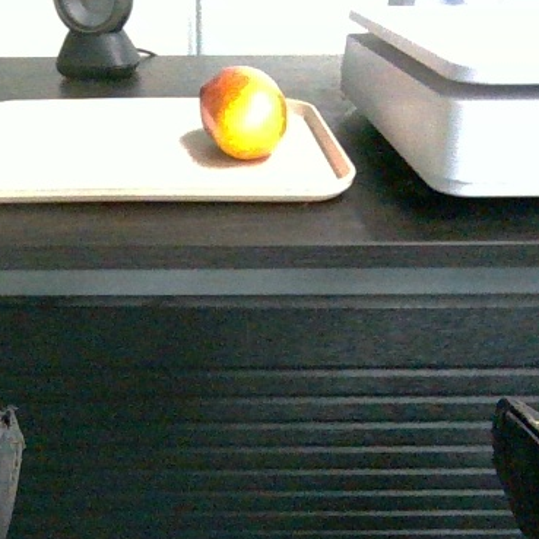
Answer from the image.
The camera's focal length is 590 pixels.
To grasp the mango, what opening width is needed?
2.4 in
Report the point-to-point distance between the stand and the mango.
14.3 in
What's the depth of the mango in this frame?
16.0 in
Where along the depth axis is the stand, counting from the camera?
26.6 in
